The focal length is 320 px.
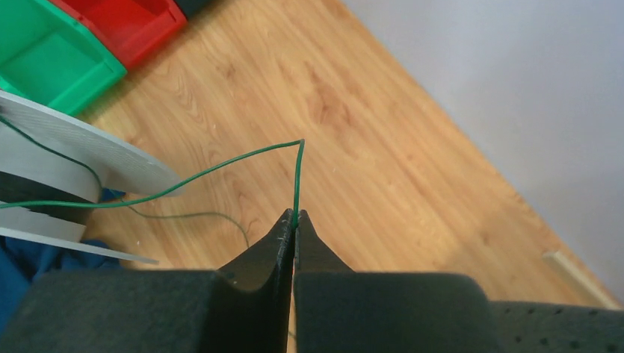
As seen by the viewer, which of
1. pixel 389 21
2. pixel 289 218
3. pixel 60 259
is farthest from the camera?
pixel 389 21

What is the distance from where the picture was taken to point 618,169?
1.100ft

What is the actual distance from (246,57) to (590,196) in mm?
497

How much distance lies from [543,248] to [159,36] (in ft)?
2.032

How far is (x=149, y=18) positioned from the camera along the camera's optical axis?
1.691ft

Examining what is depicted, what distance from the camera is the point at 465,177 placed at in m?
0.462

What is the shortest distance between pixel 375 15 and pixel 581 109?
31.6 centimetres

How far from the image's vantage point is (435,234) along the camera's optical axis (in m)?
0.429

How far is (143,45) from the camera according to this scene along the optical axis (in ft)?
1.497

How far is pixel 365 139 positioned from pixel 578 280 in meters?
0.322

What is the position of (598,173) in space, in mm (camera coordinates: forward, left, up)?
(353, -315, 3)

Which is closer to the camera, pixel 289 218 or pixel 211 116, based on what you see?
pixel 289 218

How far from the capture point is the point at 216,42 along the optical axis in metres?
0.512

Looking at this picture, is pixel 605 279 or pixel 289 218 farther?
pixel 605 279

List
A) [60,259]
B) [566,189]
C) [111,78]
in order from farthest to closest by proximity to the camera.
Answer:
[111,78] > [566,189] > [60,259]

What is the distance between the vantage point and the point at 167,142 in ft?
1.461

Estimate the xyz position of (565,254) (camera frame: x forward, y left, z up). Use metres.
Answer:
(0.433, -0.342, -0.106)

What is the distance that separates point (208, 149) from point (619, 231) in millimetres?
513

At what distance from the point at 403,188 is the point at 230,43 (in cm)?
35.2

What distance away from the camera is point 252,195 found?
428mm

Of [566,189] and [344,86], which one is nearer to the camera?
[566,189]

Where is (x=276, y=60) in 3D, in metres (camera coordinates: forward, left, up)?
(0.509, 0.056, 0.184)

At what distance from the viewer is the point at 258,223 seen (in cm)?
41.6
